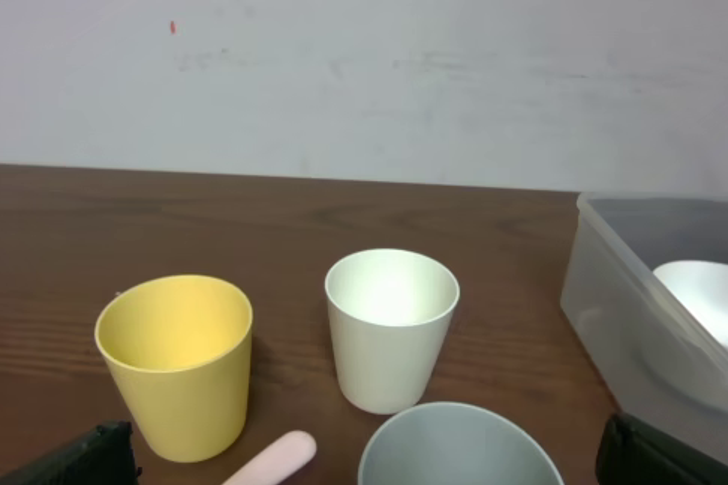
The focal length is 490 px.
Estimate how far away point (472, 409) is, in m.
0.204
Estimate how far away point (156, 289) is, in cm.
27.1
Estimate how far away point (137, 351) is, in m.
0.268
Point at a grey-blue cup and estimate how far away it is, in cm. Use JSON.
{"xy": [459, 478], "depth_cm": 21.9}
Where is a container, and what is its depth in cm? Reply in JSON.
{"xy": [658, 357], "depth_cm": 27.0}
